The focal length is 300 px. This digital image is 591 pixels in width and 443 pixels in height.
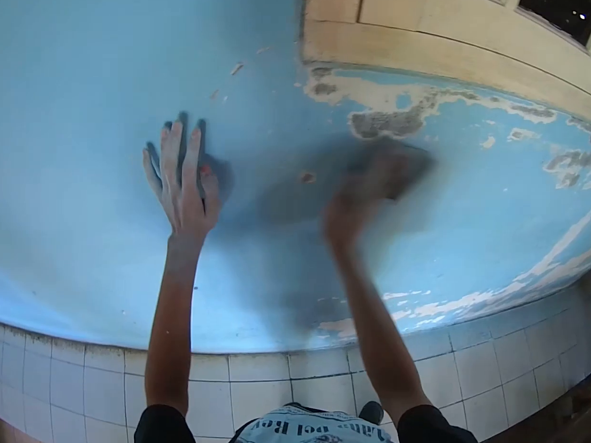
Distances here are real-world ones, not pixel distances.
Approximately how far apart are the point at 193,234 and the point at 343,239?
20.1cm

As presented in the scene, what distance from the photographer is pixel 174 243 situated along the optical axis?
0.369 m

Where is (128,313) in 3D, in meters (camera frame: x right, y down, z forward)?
(-0.832, 0.451, 1.234)

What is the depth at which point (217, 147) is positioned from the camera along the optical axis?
332 millimetres

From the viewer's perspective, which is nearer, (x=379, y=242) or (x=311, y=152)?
(x=311, y=152)

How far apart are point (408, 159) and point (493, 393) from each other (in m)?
1.684

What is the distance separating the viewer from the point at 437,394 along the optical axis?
1.225 m

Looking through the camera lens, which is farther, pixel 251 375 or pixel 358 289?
pixel 251 375

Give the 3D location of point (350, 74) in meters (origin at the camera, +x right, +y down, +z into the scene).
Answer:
(0.053, -0.149, 0.268)

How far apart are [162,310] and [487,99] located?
1.639 ft

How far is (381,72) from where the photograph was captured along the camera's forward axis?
26.7 centimetres

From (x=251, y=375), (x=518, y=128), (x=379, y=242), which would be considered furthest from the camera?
(x=251, y=375)

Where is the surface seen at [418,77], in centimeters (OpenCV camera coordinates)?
(13.0, -15.5, 26.8)

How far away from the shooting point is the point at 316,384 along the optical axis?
4.352ft

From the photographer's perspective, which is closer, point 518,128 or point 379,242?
point 518,128

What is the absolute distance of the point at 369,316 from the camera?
0.377m

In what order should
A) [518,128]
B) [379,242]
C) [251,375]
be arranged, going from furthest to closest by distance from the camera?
[251,375] > [379,242] > [518,128]

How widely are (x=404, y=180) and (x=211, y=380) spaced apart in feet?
4.476

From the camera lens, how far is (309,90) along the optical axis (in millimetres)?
281

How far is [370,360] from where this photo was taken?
0.370 m

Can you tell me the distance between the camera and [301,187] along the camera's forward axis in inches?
15.85

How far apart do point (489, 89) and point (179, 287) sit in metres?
0.471

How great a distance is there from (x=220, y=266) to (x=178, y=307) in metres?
0.221
